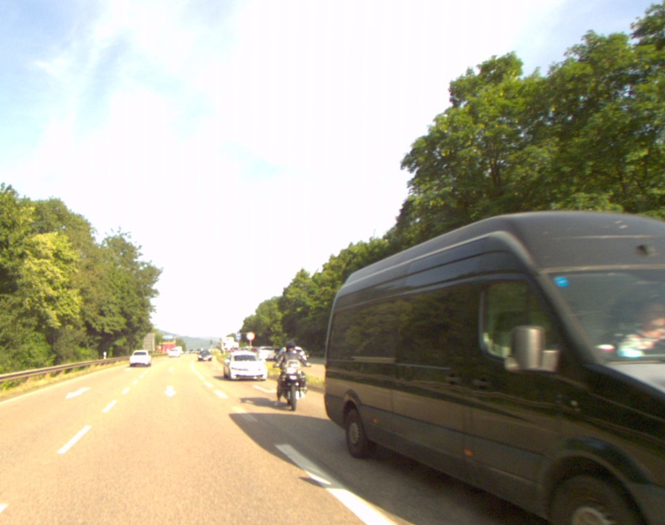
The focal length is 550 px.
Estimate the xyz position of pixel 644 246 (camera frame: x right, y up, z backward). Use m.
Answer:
(2.25, 0.06, -5.20)

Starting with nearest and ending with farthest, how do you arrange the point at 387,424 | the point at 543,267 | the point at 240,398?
the point at 543,267
the point at 387,424
the point at 240,398

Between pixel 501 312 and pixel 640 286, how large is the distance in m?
0.91

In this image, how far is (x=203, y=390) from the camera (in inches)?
828

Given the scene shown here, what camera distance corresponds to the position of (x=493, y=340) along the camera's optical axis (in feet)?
17.1

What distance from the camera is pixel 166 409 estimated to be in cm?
1447

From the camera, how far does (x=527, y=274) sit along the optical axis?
4856mm

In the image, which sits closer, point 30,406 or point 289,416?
point 289,416

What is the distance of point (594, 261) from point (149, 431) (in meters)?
8.40

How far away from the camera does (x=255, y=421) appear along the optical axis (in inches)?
471

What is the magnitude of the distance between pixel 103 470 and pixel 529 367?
5.64 m

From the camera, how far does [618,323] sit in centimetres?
573

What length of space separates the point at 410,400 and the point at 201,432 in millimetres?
5838

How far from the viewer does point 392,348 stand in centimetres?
685

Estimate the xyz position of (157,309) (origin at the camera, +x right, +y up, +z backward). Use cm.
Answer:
(-2459, -608, -7416)

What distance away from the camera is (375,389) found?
711 centimetres

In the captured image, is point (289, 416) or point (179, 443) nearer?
point (179, 443)

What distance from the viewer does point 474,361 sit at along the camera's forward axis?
5.23 metres

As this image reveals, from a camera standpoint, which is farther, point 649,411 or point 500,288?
point 500,288

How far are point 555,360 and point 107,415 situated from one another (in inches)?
462

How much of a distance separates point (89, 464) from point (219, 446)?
2.40 metres

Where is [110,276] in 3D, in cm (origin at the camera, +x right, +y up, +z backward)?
(-2529, -107, -5935)

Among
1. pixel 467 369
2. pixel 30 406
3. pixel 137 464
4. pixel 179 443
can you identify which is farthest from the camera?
pixel 30 406
